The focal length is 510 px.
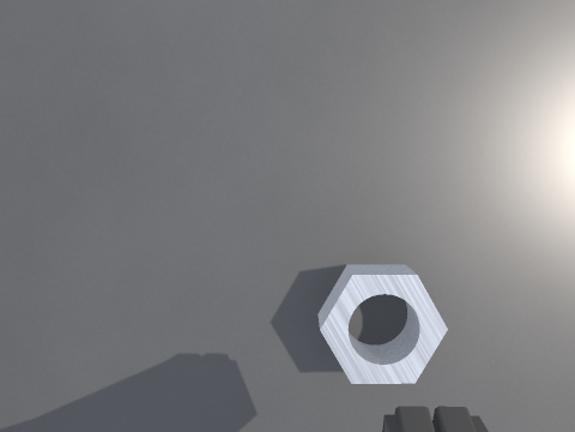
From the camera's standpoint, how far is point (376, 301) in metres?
0.130

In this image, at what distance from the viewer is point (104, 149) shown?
128mm

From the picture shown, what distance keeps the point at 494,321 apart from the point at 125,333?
0.311 ft

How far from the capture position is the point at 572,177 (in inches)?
4.96

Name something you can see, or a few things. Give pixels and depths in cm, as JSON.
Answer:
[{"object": "nut", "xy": [394, 353], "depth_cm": 12.2}]

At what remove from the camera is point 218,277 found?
13.0 cm

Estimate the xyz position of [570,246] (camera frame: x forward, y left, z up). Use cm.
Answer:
(12.7, -7.3, -0.8)

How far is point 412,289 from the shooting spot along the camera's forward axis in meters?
0.116

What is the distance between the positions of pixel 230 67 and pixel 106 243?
5.4cm

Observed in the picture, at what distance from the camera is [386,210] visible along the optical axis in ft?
0.420

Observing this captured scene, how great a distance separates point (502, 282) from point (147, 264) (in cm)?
9.1

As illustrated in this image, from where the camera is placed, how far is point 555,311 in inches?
5.07

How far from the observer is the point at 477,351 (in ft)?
0.427

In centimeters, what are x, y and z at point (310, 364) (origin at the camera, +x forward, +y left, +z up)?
(13.2, -0.6, -3.8)

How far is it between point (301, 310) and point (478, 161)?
5.9 cm
